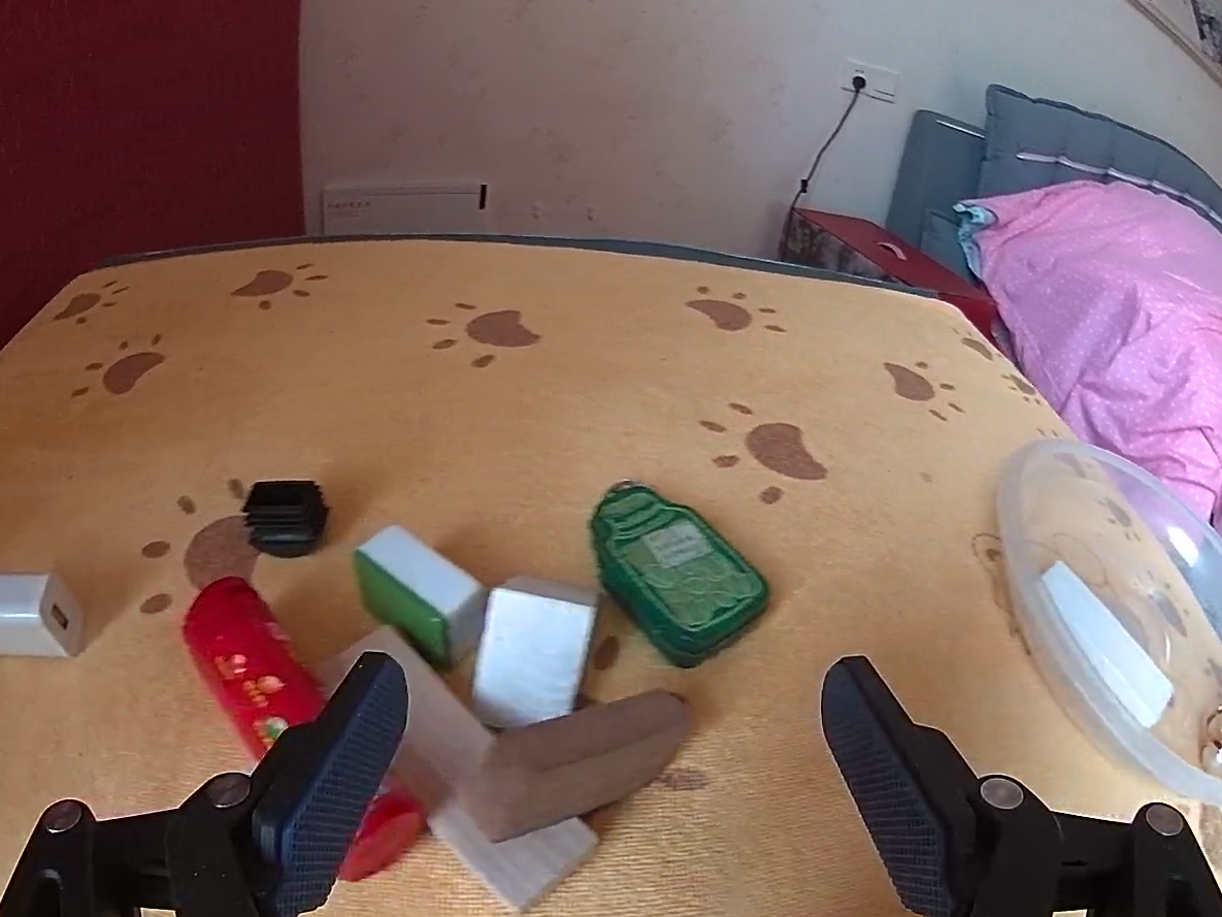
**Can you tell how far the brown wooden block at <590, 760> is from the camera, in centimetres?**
Around 13.6 centimetres

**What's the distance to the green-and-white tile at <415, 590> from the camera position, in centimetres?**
Around 17.8 centimetres

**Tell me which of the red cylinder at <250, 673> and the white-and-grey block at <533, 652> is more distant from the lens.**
The white-and-grey block

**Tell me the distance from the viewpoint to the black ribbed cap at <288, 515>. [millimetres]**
Around 200 millimetres

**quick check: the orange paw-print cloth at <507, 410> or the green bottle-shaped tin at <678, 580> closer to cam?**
The green bottle-shaped tin

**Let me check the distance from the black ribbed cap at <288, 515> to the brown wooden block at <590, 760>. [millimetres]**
Around 135 millimetres

